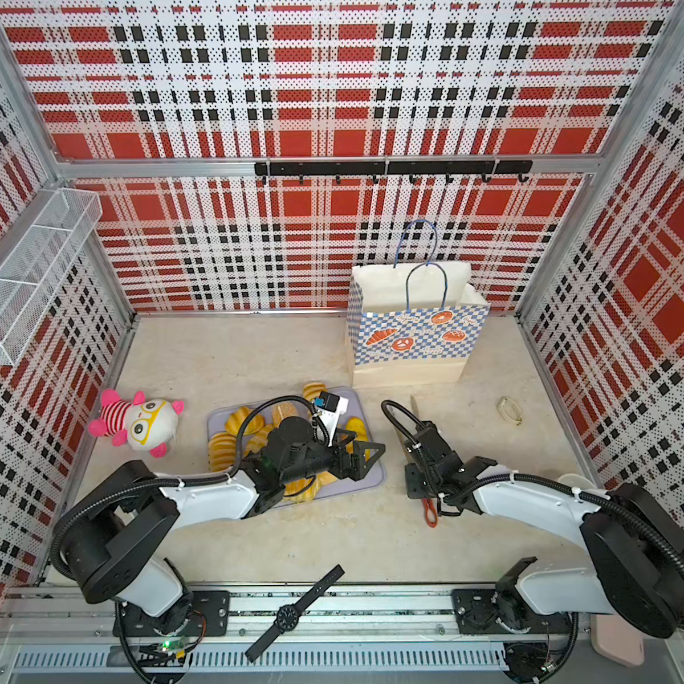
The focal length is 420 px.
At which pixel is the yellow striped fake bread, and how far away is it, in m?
(356, 424), 0.951 m
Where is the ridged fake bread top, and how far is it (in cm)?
(313, 390), 100.8 cm
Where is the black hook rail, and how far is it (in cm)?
(337, 169), 89.9 cm
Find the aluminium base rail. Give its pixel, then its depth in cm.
(345, 629), 74.0 cm
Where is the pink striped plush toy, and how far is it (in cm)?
(141, 422), 91.8 cm
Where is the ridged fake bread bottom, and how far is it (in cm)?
(298, 491), 75.4 cm
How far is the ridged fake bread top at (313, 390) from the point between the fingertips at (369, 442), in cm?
24.2
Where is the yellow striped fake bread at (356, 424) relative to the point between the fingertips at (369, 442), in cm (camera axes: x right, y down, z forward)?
-0.8, -1.0, 14.4
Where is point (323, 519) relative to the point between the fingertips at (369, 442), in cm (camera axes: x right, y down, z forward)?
-8.6, 17.0, 5.1
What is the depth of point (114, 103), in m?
0.828
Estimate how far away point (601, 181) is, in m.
0.918
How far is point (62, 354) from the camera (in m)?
0.962
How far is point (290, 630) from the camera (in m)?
0.730
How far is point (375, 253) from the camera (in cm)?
113.8
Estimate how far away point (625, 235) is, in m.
0.879
